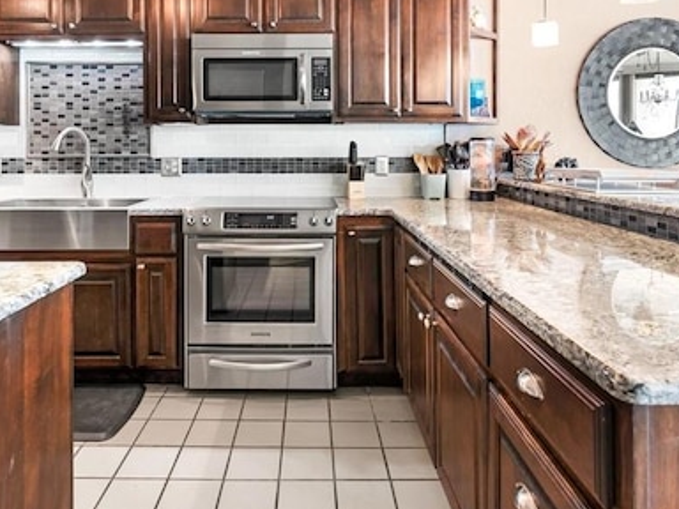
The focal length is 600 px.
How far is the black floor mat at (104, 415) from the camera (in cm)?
271.0
